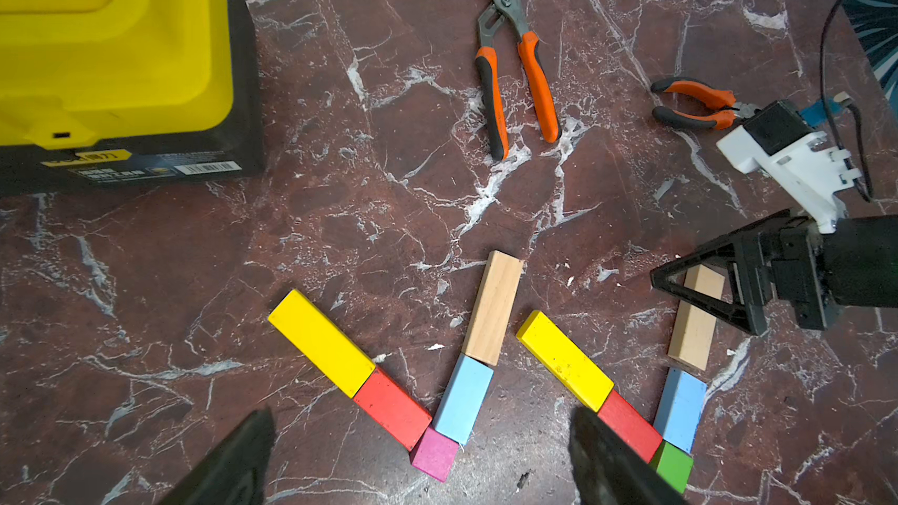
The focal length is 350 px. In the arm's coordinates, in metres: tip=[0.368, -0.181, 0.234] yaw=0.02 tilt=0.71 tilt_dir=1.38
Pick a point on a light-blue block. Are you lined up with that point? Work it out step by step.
Light-blue block: at (453, 422)
Spot straight below the gripper: (374, 344)
Gap right in the image ~ 0.064 m
Gap up in the image ~ -0.057 m
Image right, in the arm's axes = (cos(yaw), sin(yaw)) = (cos(0.02), sin(0.02)) = (1.000, 0.020)
Image up, in the arm's axes = (-sin(yaw), cos(yaw)) = (-0.020, 1.000)
Move = gap right * image right + gap up * image up = 0.064 * (1.000, 0.020) + (-0.057) * (-0.020, 1.000) = (0.065, -0.056) m
Goal = tip + move = (0.368, -0.181) + (0.065, -0.056) = (0.433, -0.237) m
Distance to move = sqrt(0.065**2 + (-0.056)**2) = 0.086 m
Lined up (within 0.02 m)? 0.086 >= 0.02, so no
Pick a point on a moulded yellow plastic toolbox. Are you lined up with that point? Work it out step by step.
Moulded yellow plastic toolbox: at (85, 37)
Spot straight below the gripper: (374, 344)
Gap right in the image ~ -0.125 m
Gap up in the image ~ 0.125 m
Image right, in the arm's axes = (cos(yaw), sin(yaw)) = (cos(0.02), sin(0.02)) = (1.000, 0.020)
Image up, in the arm's axes = (-sin(yaw), cos(yaw)) = (-0.020, 1.000)
Move = gap right * image right + gap up * image up = -0.125 * (1.000, 0.020) + 0.125 * (-0.020, 1.000) = (-0.128, 0.122) m
Goal = tip + move = (0.368, -0.181) + (-0.128, 0.122) = (0.240, -0.059) m
Distance to move = sqrt((-0.128)**2 + 0.122**2) = 0.177 m
Lined up (within 0.02 m)? 0.177 >= 0.02, so no
